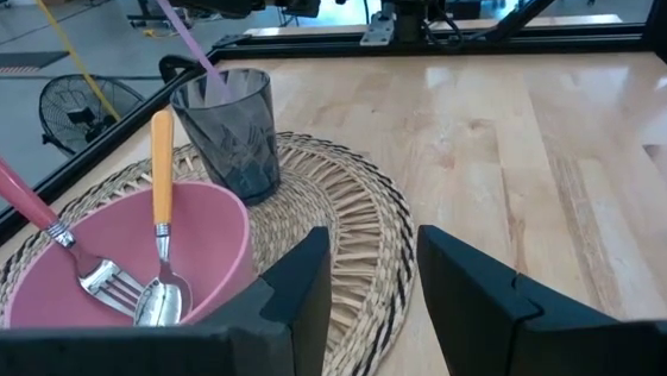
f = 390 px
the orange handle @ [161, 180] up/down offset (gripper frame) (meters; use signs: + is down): 0.053
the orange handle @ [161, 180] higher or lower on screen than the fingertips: higher
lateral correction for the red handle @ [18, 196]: left
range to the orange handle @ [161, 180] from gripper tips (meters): 0.238
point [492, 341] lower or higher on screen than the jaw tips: lower
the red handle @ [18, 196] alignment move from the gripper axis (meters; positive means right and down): [-0.224, 0.048]
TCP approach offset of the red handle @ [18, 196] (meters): 0.137
